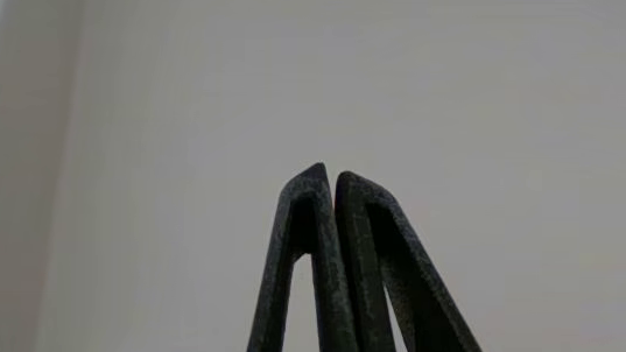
Which is further into the scene, pixel (12, 39) or the point near (526, 40)?
Answer: point near (526, 40)
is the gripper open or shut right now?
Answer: shut, or very nearly
What's the distance from my viewpoint to pixel (557, 328), in inches? Number only.
Answer: 9
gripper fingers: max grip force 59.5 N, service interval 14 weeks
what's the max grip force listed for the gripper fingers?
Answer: the max grip force is listed as 59.5 N.
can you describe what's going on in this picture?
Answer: two dark, speckled gripper fingers point up from the bottom of the view. the rest is a plain, pale grey surface with a faint edge running down the left side. there don't seem to be any other objects around.
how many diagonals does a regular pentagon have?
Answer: a regular pentagon has five diagonals.
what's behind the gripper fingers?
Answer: a plain pale grey surface
Length of the straight line joining pixel (361, 315) and the point near (526, 40), in inches? Number only.
Answer: 9
Tell me the distance from the viewpoint to pixel (293, 64). I need it in inches. Number only.
Answer: 12
